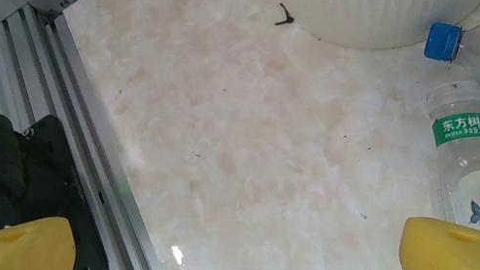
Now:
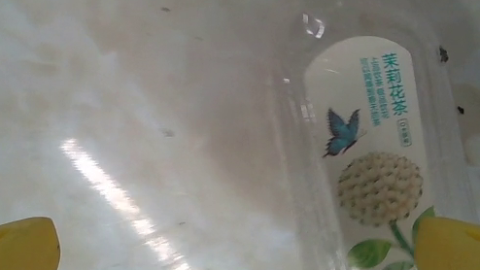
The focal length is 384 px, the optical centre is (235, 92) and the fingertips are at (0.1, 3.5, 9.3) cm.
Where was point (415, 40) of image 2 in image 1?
out of view
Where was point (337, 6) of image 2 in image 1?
[474, 155]
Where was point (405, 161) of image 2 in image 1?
out of view
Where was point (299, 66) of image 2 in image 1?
[454, 179]
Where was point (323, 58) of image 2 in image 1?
[467, 177]
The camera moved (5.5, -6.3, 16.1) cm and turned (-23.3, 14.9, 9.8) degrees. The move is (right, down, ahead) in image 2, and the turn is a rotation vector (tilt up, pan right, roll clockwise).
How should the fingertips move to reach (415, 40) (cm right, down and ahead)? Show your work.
Match in image 1: out of view, so can't triangulate
Depth ≈ 11.4 cm
Right of the camera = (x − centre x) × depth ÷ focal length = (415 − 235) × 11.4 ÷ 384 = 5.3 cm
Down from the camera = (y − centre y) × depth ÷ focal length = (40 − 92) × 11.4 ÷ 384 = -1.5 cm
Offset = (right, down, depth) − fingertips = (5.3, -1.5, 11.4) − (0.1, 3.5, 9.3) = (5.2, -5.0, 2.1) cm
Would the fingertips close on that exact spot? no
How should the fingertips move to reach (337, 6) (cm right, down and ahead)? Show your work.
Match in image 1: (474, 155)
Lens distortion: small, but there's too little parallax to triangulate reliably
Depth ≈ 11.9 cm
Right of the camera = (x − centre x) × depth ÷ focal length = (337 − 235) × 11.9 ÷ 384 = 3.2 cm
Down from the camera = (y − centre y) × depth ÷ focal length = (6 − 92) × 11.9 ÷ 384 = -2.7 cm
Offset = (right, down, depth) − fingertips = (3.2, -2.7, 11.9) − (0.1, 3.5, 9.3) = (3.1, -6.2, 2.6) cm
Would the fingertips close on that exact spot? no
